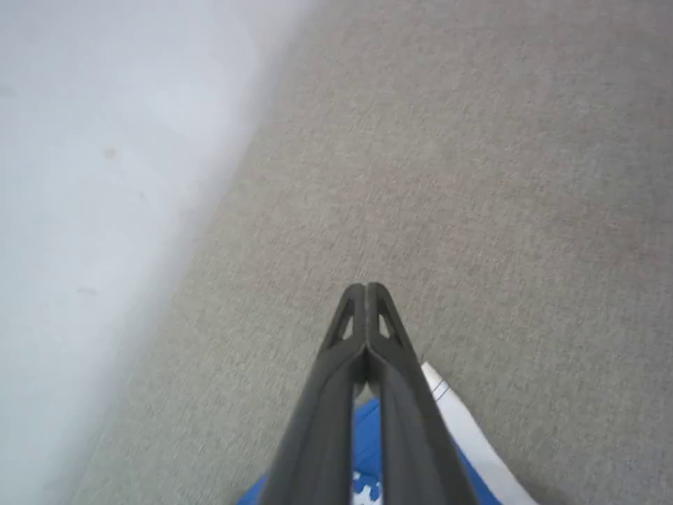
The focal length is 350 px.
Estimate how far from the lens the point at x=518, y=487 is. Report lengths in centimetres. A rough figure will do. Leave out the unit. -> 17
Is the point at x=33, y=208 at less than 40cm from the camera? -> yes
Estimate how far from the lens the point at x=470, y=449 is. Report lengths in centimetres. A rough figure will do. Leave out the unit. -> 18
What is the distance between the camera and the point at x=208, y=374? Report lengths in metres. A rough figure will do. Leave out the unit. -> 0.27
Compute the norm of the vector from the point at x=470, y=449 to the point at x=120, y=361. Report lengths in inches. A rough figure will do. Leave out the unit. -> 15
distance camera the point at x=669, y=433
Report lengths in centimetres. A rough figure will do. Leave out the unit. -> 16
